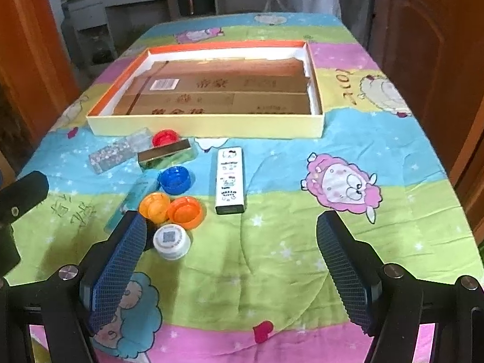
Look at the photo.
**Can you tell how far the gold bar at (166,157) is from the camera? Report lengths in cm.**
29.2 cm

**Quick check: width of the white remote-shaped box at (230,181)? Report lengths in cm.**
2.7 cm

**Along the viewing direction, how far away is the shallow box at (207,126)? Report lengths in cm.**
31.7 cm

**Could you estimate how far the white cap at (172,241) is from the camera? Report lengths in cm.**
21.3 cm

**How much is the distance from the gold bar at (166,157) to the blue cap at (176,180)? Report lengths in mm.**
30 mm

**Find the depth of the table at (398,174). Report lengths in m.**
0.255 m

